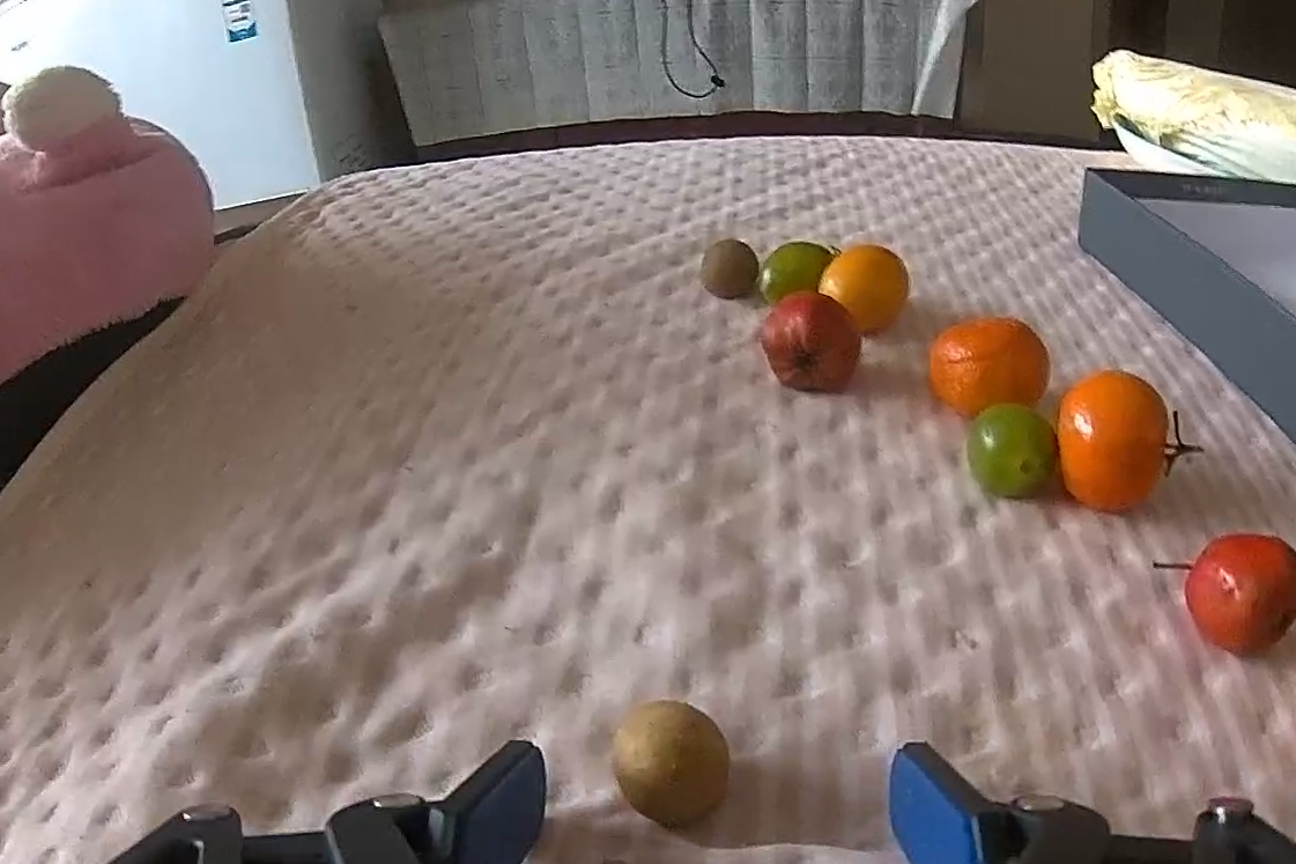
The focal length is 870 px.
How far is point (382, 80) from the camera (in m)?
1.700
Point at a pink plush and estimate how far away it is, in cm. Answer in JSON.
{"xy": [52, 228], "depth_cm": 28.1}
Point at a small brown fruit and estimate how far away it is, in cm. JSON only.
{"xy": [671, 762], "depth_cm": 16.0}
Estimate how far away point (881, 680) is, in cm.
19.4
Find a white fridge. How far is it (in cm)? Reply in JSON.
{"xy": [179, 54], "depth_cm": 126.4}
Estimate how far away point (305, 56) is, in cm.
135.2
